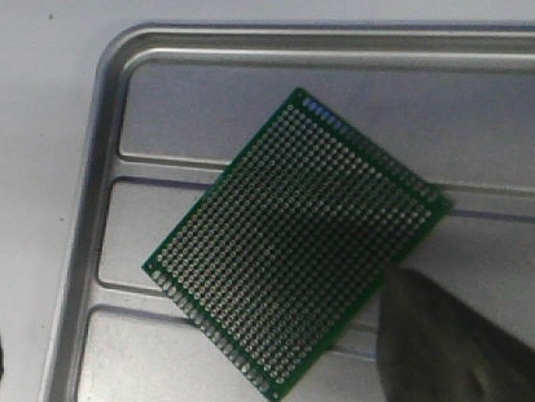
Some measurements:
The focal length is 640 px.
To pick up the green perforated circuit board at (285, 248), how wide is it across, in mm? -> 81 mm
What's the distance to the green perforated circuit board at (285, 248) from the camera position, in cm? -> 20.3 cm
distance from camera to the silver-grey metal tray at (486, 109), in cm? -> 19.6 cm
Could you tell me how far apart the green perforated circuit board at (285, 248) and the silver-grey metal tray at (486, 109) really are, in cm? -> 7.4 cm
